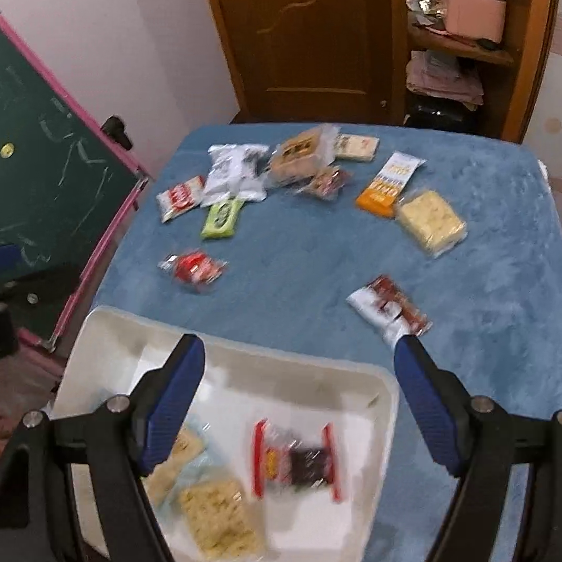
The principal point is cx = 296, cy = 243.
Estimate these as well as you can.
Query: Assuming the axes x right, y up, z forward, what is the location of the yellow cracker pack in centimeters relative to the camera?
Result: (15.8, 4.0, 36.5)
